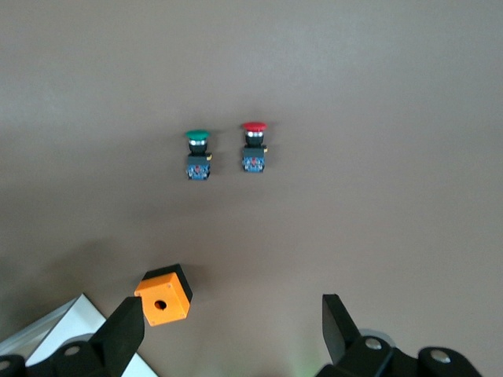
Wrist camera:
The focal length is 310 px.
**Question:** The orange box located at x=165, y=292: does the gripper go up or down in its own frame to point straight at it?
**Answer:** down

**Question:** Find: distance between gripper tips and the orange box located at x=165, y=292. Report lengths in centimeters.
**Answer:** about 41.5 cm

